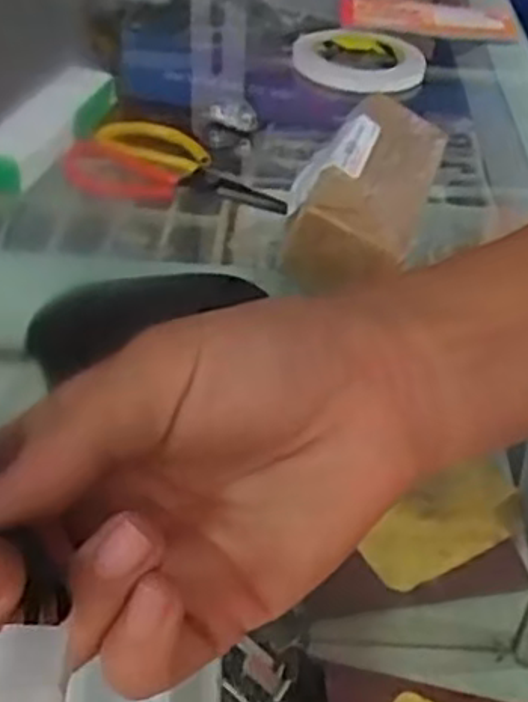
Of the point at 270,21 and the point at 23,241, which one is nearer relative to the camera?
the point at 23,241

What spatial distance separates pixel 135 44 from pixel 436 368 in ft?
2.716

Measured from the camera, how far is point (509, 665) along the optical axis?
2.232 ft

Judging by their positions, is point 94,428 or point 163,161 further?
point 163,161

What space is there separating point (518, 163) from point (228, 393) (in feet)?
6.620

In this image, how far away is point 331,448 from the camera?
0.680ft

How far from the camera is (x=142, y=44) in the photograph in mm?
969

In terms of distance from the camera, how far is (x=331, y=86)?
78.5 centimetres

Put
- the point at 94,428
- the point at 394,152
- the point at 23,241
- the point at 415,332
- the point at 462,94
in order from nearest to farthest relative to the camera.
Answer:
1. the point at 94,428
2. the point at 415,332
3. the point at 394,152
4. the point at 23,241
5. the point at 462,94

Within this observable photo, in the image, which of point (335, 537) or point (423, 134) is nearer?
point (335, 537)

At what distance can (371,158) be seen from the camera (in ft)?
1.761

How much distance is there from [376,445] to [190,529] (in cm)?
4.7

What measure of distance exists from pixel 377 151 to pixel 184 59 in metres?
0.492

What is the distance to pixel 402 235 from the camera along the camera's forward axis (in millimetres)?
503

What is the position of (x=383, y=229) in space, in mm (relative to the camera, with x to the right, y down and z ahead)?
(67, -67, 499)

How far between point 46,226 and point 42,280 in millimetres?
287

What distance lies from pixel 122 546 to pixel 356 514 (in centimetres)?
6.4

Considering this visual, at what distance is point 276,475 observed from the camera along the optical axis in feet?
0.681

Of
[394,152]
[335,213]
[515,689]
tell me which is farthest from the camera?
[515,689]

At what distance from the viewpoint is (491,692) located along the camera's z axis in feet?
2.170

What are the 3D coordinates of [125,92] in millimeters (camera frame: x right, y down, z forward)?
(-146, -274, 976)

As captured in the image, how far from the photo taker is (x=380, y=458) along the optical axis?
0.695 feet

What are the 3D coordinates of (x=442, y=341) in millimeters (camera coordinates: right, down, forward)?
(46, -2, 230)
